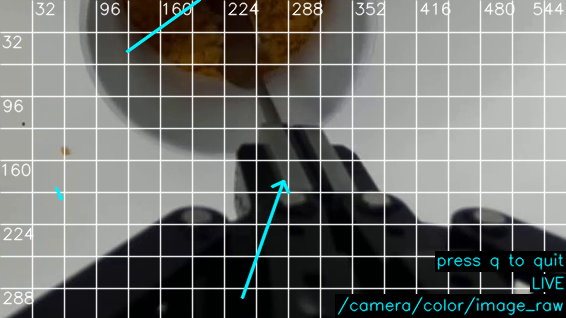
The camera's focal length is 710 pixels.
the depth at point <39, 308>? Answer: About 96 mm.
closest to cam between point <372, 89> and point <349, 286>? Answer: Point <349, 286>.
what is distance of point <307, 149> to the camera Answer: About 158 mm.
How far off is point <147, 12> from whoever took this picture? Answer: About 269 mm.
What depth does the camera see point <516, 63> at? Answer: About 332 mm.
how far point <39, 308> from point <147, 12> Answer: About 191 mm.
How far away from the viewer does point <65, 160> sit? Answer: About 336 mm.
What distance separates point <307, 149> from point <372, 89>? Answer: About 179 mm.
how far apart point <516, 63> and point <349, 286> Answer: About 255 mm.
